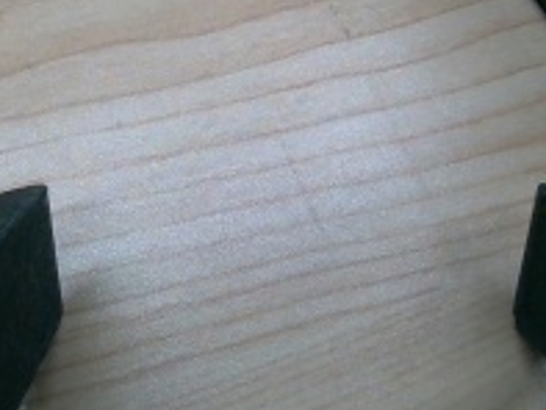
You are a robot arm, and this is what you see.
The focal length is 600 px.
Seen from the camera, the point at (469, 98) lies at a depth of 122 mm.
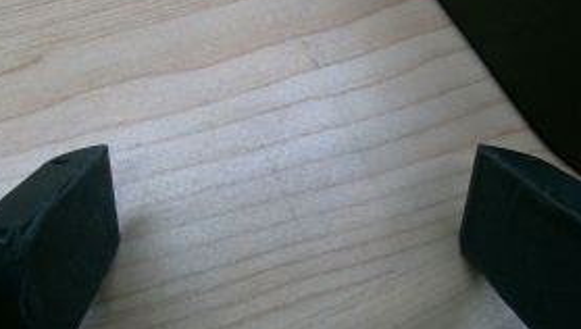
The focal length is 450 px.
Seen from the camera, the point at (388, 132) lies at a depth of 114 mm.
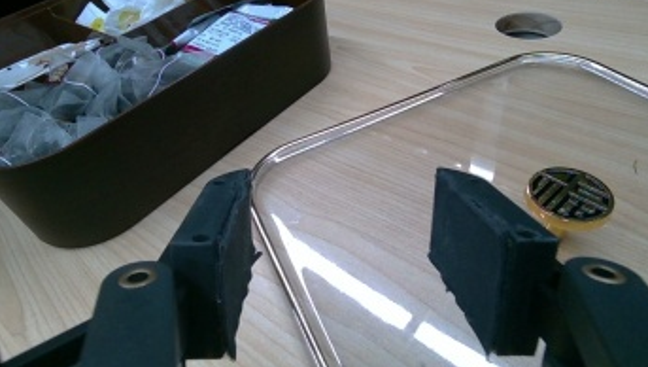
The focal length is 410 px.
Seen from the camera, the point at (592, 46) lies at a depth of 308 mm.
